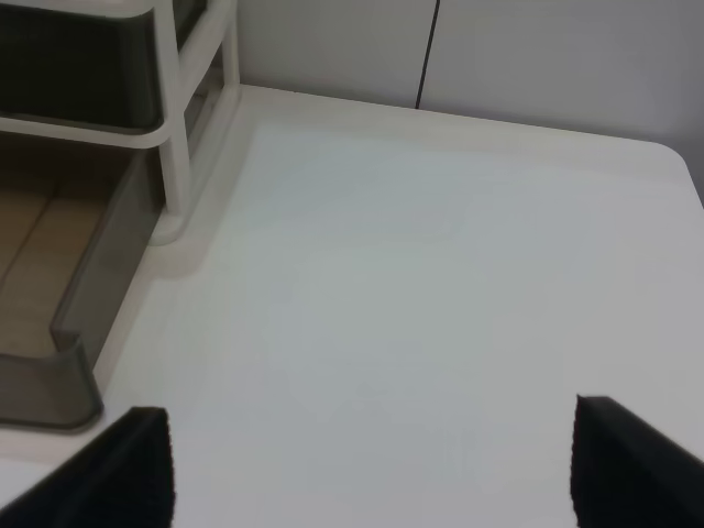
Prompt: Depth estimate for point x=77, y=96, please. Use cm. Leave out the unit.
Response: 40.6

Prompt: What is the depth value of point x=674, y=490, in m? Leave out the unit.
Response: 0.091

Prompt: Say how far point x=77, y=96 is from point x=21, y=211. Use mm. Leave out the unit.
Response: 141

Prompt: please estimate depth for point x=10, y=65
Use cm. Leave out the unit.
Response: 39.3

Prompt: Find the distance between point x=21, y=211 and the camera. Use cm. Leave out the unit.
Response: 50.3

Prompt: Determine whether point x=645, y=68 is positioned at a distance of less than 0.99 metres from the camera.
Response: yes

